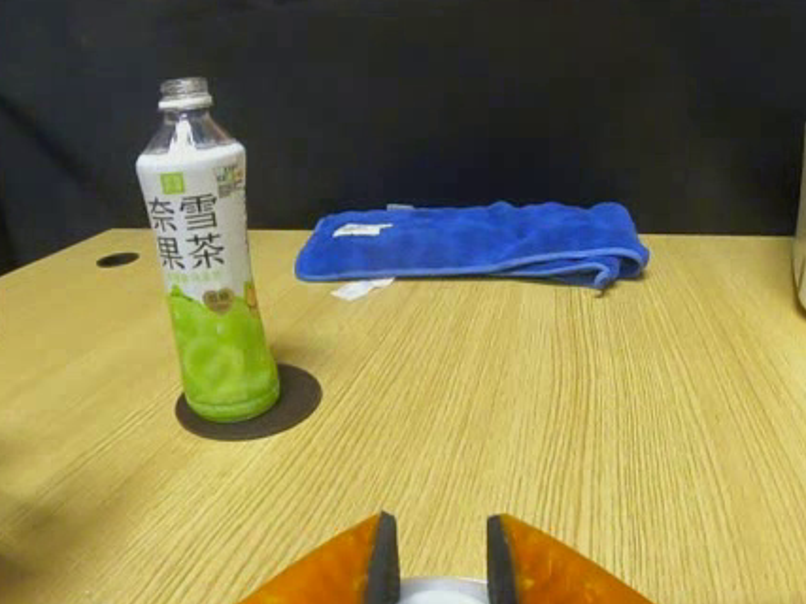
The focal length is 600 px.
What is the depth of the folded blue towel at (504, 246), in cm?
64.4
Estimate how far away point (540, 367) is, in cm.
39.4
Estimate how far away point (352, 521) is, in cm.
24.5
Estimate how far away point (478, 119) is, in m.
0.662
